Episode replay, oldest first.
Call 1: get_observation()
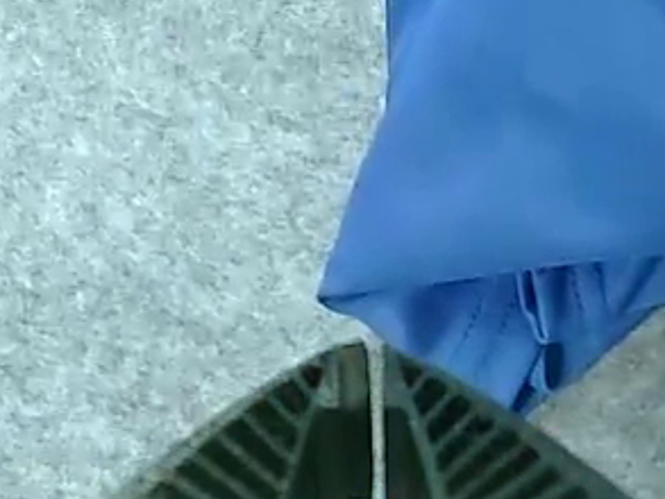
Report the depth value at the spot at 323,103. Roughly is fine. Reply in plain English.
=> 27 cm, roughly.
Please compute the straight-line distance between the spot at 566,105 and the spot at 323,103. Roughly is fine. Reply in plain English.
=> Close to 9 cm.
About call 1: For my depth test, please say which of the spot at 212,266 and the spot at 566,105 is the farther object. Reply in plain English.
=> The spot at 212,266 is deeper.
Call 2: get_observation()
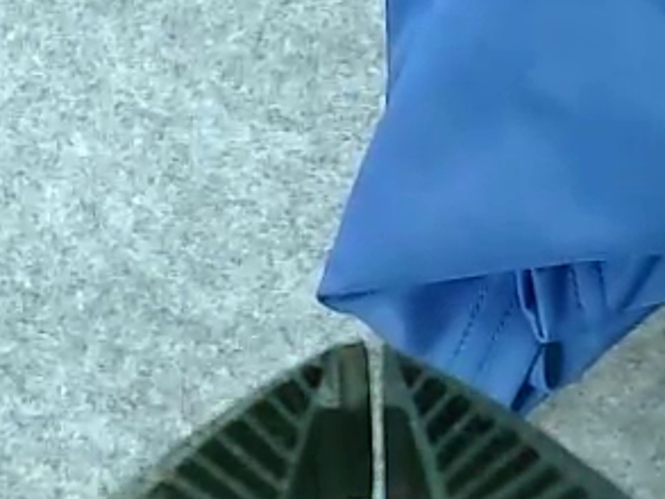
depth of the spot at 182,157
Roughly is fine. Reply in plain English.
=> The spot at 182,157 sits about 29 cm away.
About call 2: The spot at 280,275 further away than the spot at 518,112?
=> Yes
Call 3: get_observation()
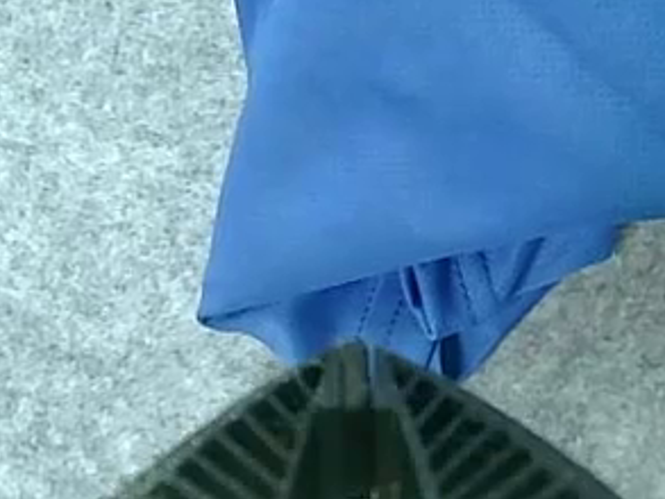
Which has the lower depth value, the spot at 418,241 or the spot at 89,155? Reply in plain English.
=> The spot at 418,241, it seems.
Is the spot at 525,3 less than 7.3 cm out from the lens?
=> No
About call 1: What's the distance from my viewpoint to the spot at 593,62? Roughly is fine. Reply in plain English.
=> Close to 20 cm.
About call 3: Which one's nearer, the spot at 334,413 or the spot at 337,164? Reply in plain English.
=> The spot at 334,413 is closer to the camera.
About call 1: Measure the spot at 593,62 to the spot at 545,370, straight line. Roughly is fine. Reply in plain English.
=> Roughly 8 cm.
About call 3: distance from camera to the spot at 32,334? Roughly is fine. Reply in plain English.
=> Close to 28 cm.
